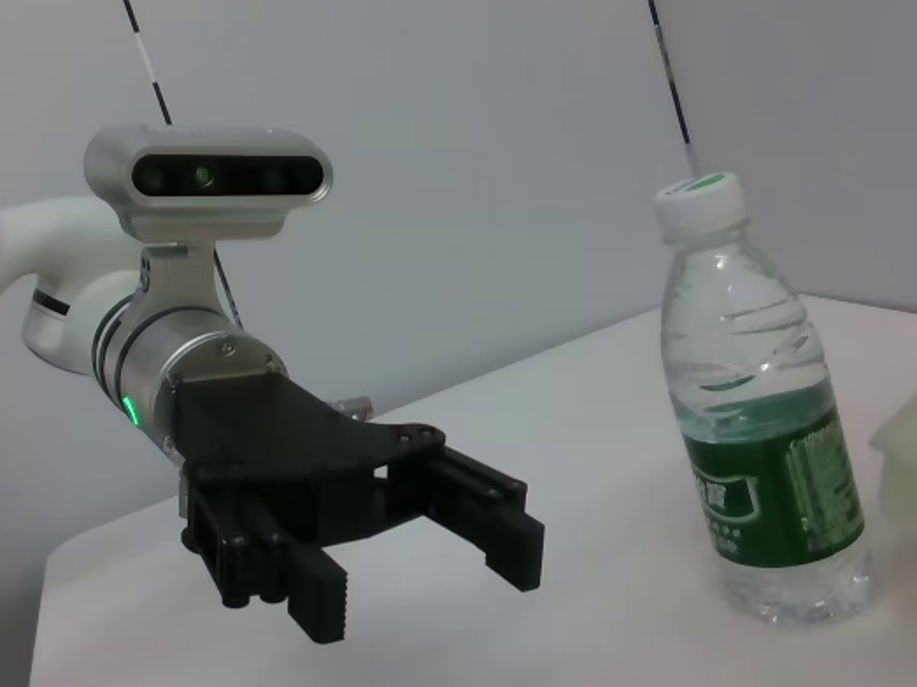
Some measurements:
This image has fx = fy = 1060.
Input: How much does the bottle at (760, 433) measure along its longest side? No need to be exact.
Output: Approximately 0.18 metres.
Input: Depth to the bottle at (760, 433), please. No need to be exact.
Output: Its depth is about 0.41 metres.
